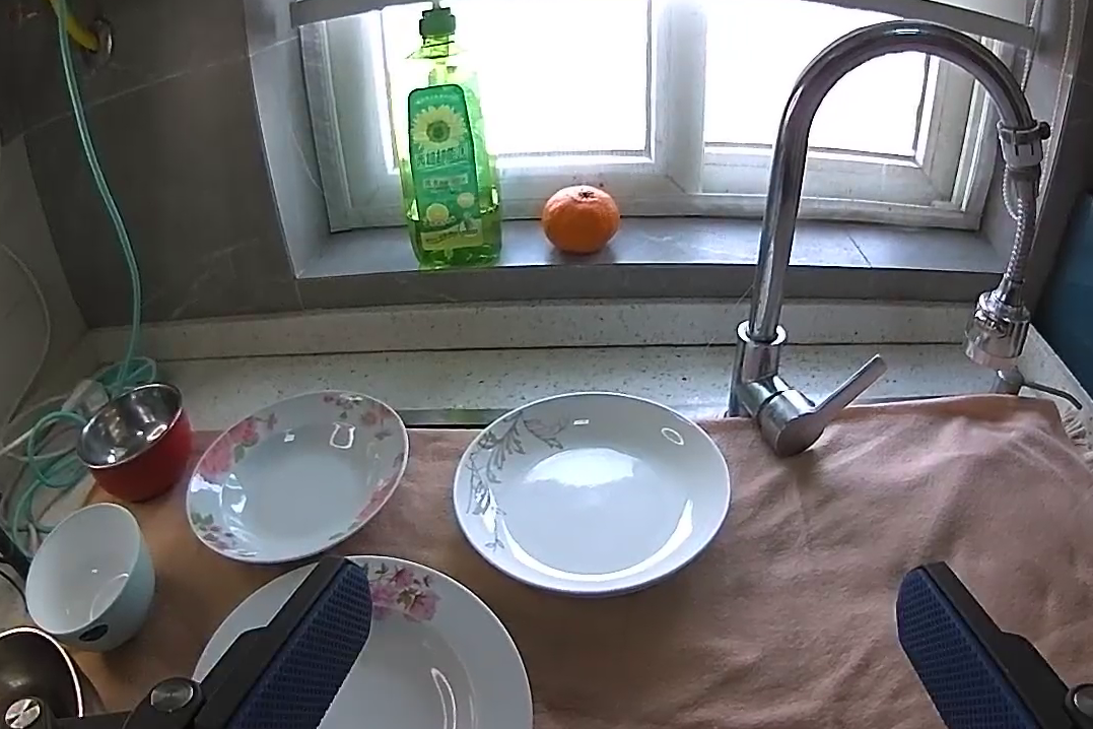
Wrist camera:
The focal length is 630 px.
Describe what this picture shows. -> An open two-jawed gripper reaches over a pinkish-brown cloth with plates and bowls on it, beside a chrome faucet and below a windowsill holding a green bottle and an orange fruit.
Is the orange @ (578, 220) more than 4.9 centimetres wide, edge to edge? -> yes
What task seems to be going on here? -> A gripper appears to be getting ready to handle dishes by a kitchen sink.
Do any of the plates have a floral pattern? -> Yes, there are plates decorated with flowers.
